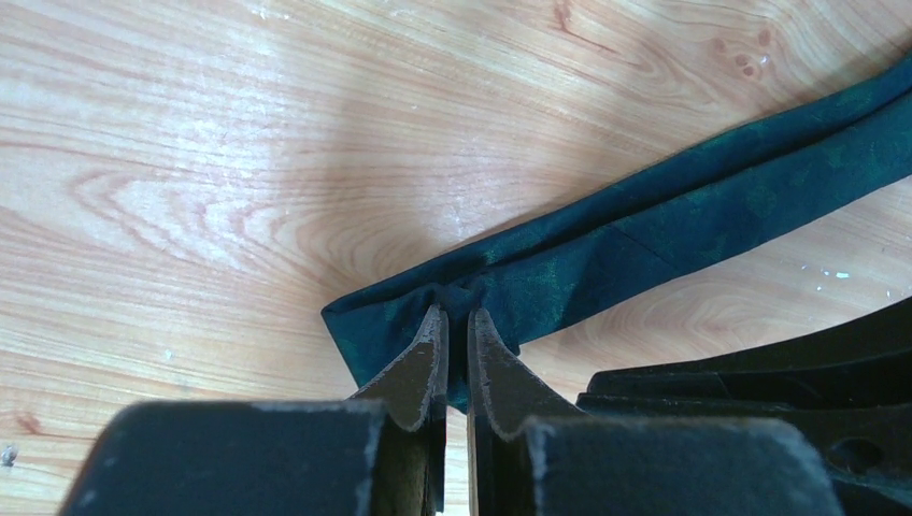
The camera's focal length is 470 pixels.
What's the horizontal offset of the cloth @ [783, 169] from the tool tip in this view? right by 12.2 cm
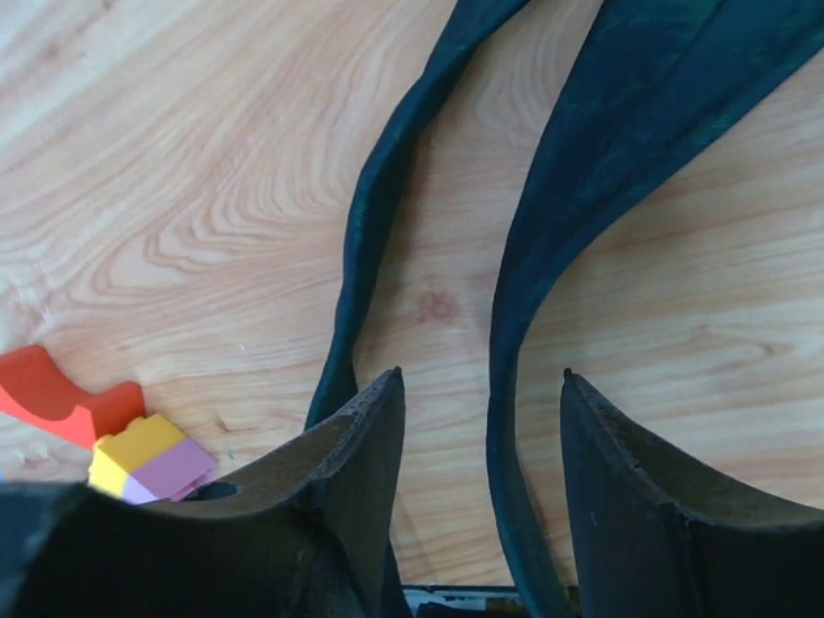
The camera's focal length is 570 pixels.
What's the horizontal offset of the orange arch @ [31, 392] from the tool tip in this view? left by 21.9 cm
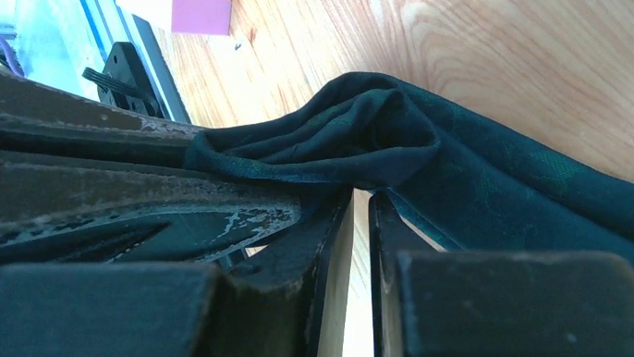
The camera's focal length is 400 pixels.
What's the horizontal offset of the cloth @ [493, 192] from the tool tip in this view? right by 4.3 cm
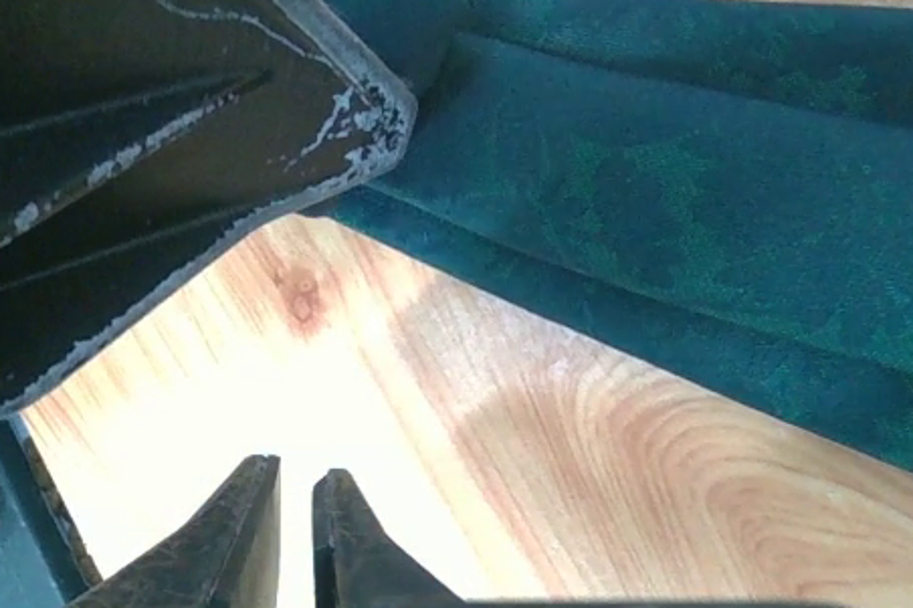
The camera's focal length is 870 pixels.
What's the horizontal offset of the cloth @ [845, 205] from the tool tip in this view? right by 7.4 cm
